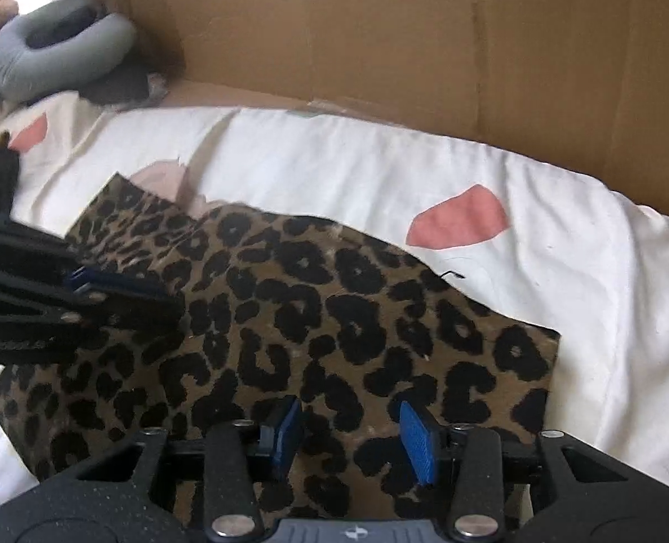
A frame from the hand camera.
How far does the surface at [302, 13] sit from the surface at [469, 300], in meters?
Around 0.38 meters, point to point.
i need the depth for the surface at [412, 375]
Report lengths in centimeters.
The surface at [412, 375] sits about 17 centimeters away.
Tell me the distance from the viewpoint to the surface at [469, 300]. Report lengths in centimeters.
Depth: 19 centimeters.
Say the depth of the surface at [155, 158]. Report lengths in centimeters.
Estimated at 39 centimeters.
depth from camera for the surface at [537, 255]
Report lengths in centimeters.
Roughly 24 centimeters from the viewpoint.
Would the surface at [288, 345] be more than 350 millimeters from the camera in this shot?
No
